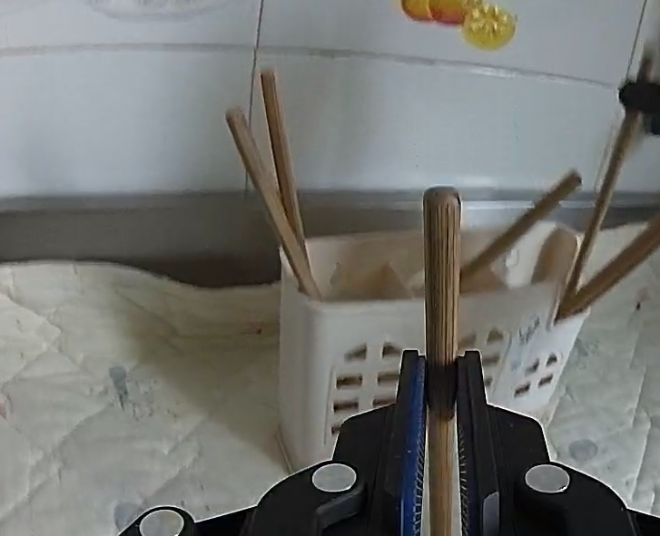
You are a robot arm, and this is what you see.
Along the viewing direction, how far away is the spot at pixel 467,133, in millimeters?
441 millimeters, roughly.
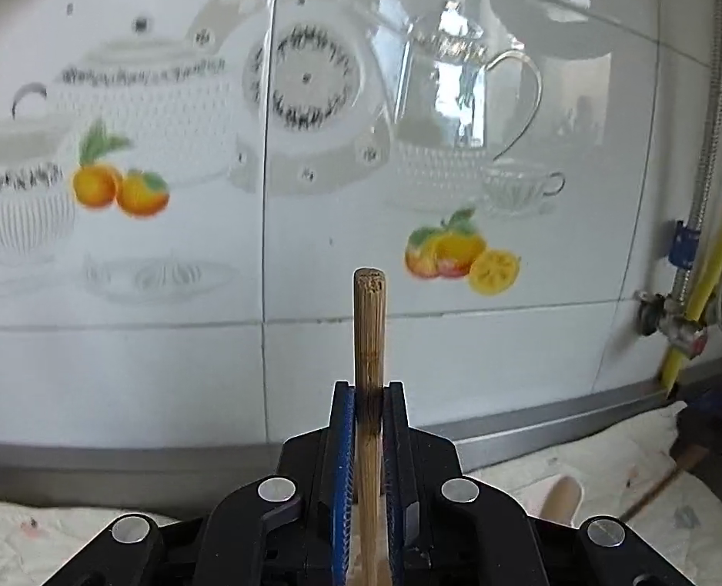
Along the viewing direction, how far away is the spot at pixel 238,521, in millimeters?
65 millimeters, roughly.
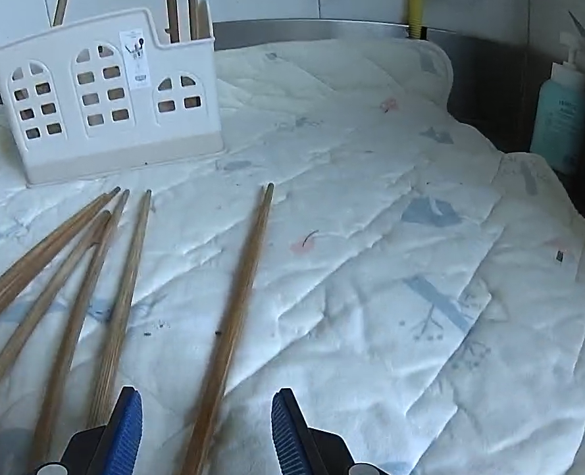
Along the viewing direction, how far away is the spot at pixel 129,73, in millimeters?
294 millimeters, roughly.
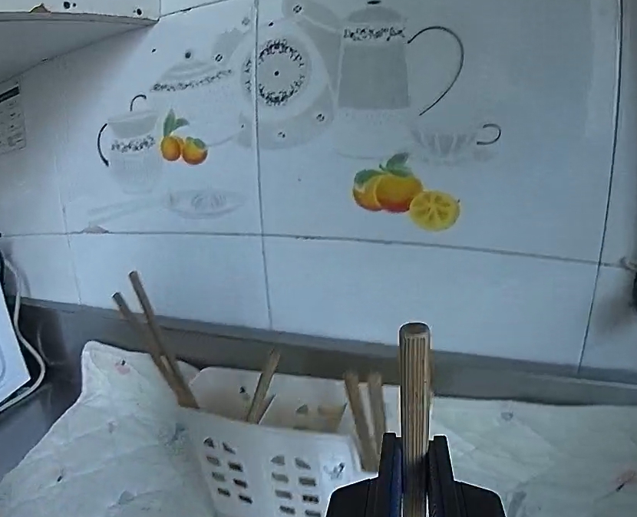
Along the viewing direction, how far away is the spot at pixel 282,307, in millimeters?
512 millimeters, roughly.
